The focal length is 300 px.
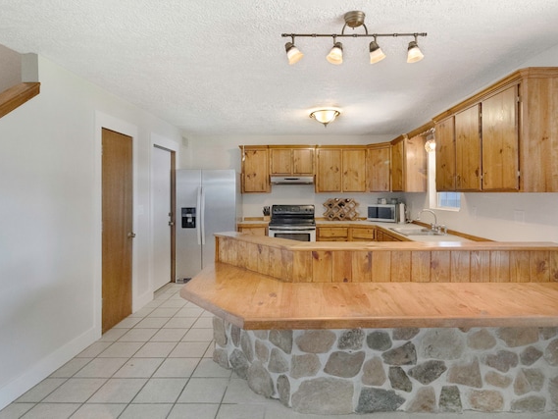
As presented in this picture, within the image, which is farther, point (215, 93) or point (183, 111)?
point (183, 111)

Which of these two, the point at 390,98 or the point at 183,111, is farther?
the point at 183,111

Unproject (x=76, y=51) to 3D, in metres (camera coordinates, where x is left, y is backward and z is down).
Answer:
(1.43, -2.17, -1.12)

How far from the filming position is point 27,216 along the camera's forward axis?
216cm

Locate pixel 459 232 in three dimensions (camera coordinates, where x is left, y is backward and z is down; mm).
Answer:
(-1949, -3104, 243)

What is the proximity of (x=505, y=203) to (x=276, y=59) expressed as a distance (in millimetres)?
2205

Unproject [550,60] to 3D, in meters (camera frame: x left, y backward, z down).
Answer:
(-1.87, -1.95, -1.03)

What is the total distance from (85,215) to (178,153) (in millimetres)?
2193

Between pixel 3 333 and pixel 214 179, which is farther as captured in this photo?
pixel 214 179

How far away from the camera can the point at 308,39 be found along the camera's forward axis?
1.95 meters

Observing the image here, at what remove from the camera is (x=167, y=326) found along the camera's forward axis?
307 cm

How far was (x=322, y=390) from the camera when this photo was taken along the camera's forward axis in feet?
5.75

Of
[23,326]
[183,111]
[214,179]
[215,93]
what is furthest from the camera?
[214,179]

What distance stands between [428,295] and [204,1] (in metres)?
2.02

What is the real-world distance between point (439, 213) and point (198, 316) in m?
3.09

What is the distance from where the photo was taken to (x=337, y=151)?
15.6 ft

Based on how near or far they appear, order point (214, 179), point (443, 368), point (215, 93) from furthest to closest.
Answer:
point (214, 179), point (215, 93), point (443, 368)

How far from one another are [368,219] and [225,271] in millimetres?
3299

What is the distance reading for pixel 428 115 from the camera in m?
3.63

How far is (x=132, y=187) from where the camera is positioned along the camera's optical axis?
342cm

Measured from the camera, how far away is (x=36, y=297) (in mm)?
2208

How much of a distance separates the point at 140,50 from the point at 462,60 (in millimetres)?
2365

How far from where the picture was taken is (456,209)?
321 centimetres
